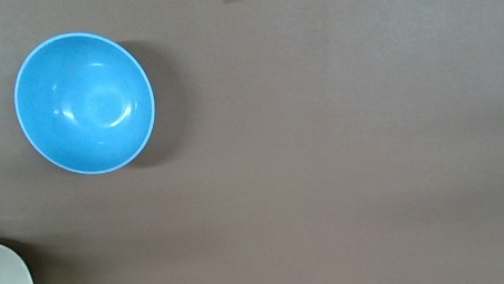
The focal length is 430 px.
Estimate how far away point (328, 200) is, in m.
0.50
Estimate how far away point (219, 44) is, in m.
0.45
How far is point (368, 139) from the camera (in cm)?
48.5
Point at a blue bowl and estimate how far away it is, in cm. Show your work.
Position in the image: (83, 98)
Opposite edges: (84, 33), (84, 173)
Apparent span = 173 - 33 = 140 px
True span: about 13.4 cm
Distance = focal length * true span / apparent span = 430 * 13.4 / 140 = 41.2 cm
